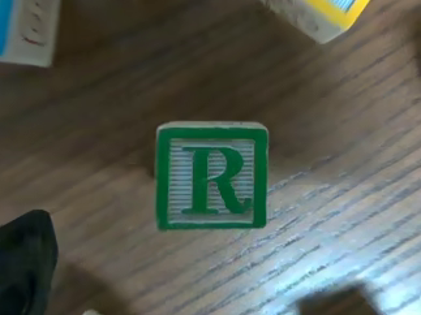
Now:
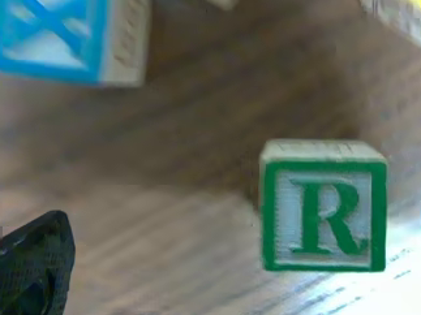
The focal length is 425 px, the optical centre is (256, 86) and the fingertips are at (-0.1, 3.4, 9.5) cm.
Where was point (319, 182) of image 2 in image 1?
[208, 149]
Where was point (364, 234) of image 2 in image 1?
[247, 195]
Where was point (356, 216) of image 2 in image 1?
[241, 179]
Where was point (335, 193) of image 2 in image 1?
[222, 158]
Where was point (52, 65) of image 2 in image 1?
out of view
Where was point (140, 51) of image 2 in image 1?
[49, 34]
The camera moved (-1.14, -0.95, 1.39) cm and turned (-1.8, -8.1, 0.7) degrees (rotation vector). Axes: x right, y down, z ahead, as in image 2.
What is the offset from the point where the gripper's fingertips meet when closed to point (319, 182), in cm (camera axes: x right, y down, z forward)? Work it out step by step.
Match in image 1: (208, 149)
Lens distortion: small
Corrected for the turn = (208, 149) rotated by (1.8, 8.1, -0.7) degrees = (269, 135)
Shift in x = 269 - 319 = -50 px
Pixels from centre = 269 - 256 = 13 px
Depth = (focal length * move right - pixels from centre * move ahead) / shift = (425 * (-1.14) - 13 * 1.39) / (-50) = (-484.5 - 18.07) / (-50) = -502.57 / (-50) = 10.1 cm
Right of the camera = (x - centre x) * depth / focal length = (319 - 256) * 10.1 / 425 = 1.5 cm
Down from the camera = (y - centre y) * depth / focal length = (182 - 86) * 10.1 / 425 = 2.3 cm
Offset = (right, down, depth) - fingertips = (1.5, 2.3, 10.1) - (-0.1, 3.4, 9.5) = (1.6, -1.1, 0.6) cm
Between the fingers? maybe
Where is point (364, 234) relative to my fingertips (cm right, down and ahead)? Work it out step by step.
Match in image 1: (247, 195)
Lens distortion: small
Corrected for the turn = (247, 195) rotated by (1.8, 8.1, -0.7) degrees = (308, 181)
Shift in x = 308 - 364 = -56 px
Pixels from centre = 308 - 256 = 52 px
Depth = (focal length * move right - pixels from centre * move ahead) / shift = (425 * (-1.14) - 52 * 1.39) / (-56) = (-484.5 - 72.28) / (-56) = -556.78 / (-56) = 9.9 cm
Right of the camera = (x - centre x) * depth / focal length = (364 - 256) * 9.9 / 425 = 2.5 cm
Down from the camera = (y - centre y) * depth / focal length = (234 - 86) * 9.9 / 425 = 3.4 cm
Offset = (right, down, depth) - fingertips = (2.5, 3.4, 9.9) - (-0.1, 3.4, 9.5) = (2.6, 0.0, 0.4) cm
Between the fingers? maybe
